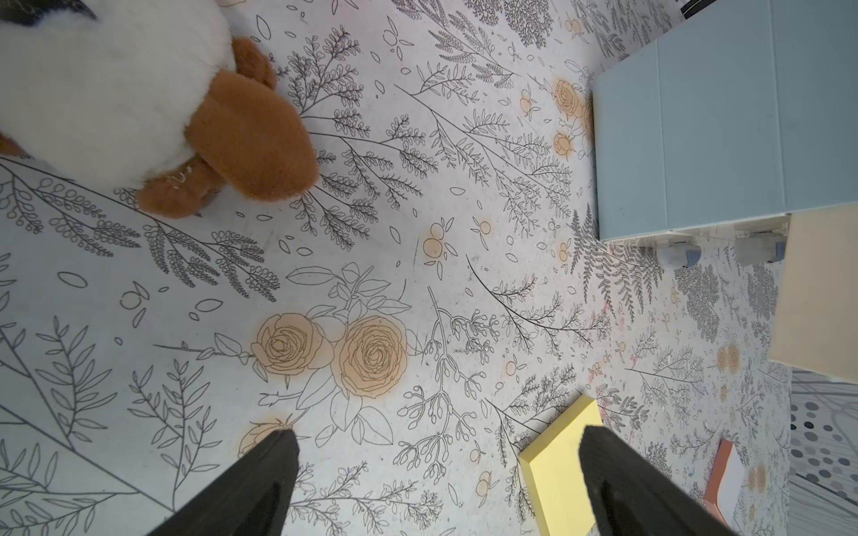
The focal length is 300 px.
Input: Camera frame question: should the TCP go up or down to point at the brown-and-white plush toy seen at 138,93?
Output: up
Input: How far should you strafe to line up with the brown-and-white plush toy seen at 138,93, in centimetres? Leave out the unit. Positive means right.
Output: -8.9
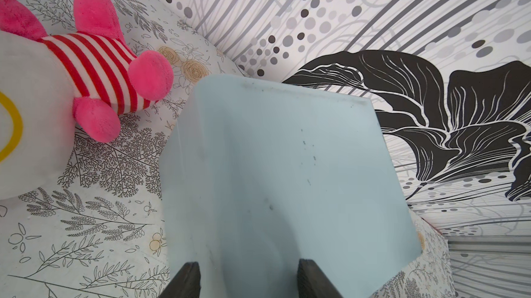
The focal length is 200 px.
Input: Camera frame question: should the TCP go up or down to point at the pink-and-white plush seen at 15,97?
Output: up
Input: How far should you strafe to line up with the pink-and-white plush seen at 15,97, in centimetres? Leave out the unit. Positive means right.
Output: -15.1
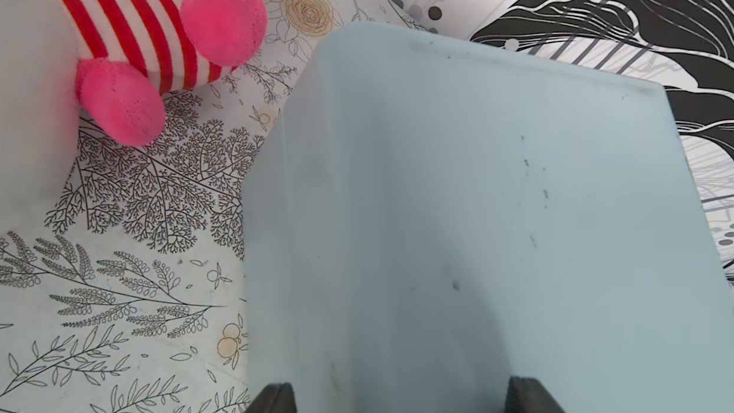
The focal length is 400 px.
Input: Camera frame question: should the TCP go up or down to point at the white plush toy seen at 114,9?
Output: up
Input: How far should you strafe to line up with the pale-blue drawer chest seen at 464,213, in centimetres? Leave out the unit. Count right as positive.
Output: +1.9
